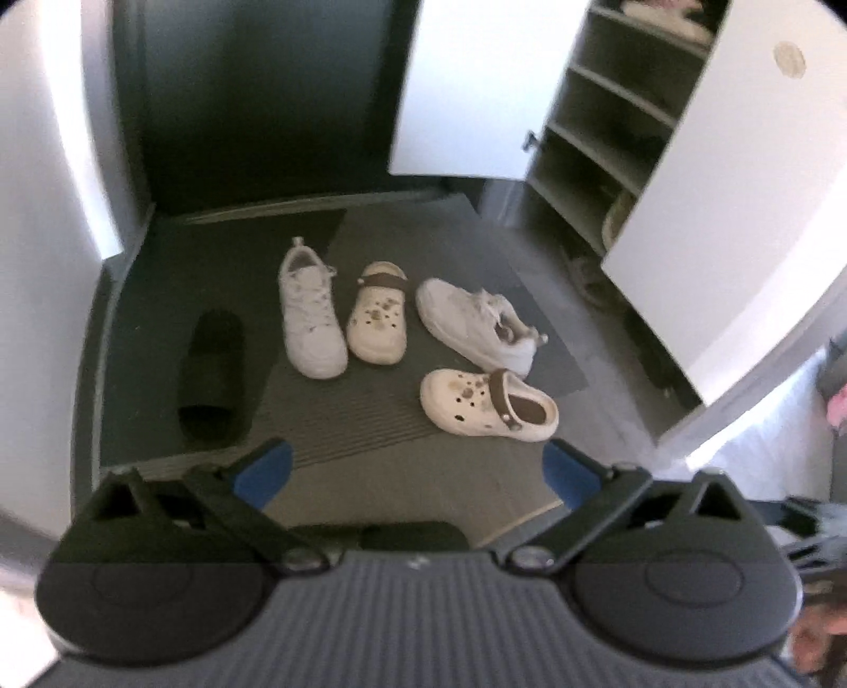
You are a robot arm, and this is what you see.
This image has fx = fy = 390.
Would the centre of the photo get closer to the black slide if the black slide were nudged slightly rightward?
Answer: Yes.
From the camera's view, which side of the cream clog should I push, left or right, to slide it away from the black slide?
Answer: Left.
